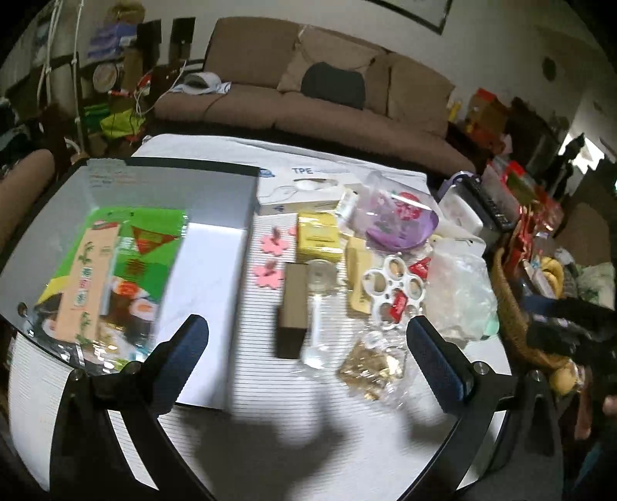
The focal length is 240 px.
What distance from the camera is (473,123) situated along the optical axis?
1.43 meters

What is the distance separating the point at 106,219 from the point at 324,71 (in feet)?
4.43

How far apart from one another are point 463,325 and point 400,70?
5.316ft

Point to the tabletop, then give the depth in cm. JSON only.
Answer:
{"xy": [270, 416], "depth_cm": 20.3}

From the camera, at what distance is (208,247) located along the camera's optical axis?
0.33 metres

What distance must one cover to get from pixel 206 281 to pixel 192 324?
221 millimetres

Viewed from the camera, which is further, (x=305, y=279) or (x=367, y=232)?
(x=367, y=232)

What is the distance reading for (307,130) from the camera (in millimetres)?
977

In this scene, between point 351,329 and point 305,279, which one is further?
point 351,329

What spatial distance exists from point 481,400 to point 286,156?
59.5 centimetres

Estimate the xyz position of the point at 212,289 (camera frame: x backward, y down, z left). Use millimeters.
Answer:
(-290, 52, 122)

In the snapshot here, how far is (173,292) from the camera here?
0.27 meters

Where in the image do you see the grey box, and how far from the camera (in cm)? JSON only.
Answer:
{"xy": [216, 247], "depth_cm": 33.6}

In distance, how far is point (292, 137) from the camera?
0.99m

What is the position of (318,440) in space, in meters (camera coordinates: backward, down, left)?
(-0.194, 0.205, -0.012)

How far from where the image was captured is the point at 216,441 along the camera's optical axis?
0.17 meters

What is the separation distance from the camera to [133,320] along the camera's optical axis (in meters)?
0.22

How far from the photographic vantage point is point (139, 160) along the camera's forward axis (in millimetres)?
265

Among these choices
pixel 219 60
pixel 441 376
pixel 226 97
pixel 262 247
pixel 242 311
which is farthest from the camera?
pixel 219 60
